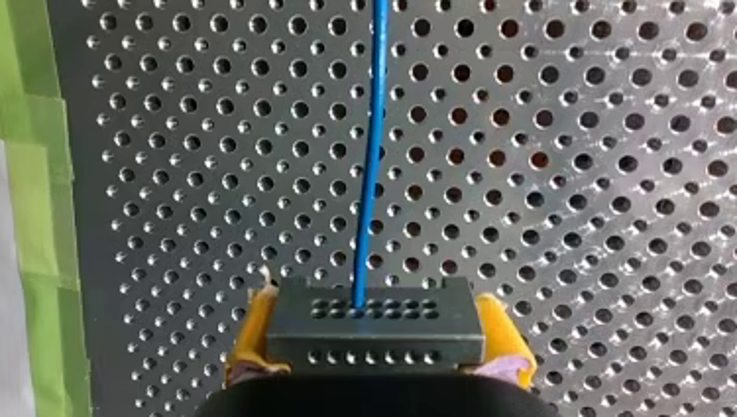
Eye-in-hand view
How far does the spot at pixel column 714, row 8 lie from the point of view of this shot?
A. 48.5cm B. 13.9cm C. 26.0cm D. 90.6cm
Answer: C
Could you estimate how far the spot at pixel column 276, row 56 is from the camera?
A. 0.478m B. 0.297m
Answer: B
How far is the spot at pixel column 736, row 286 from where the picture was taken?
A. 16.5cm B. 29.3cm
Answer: B
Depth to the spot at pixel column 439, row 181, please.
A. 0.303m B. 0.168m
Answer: A
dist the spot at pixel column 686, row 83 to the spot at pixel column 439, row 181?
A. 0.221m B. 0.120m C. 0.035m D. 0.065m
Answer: B
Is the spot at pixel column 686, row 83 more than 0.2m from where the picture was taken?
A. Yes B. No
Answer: A
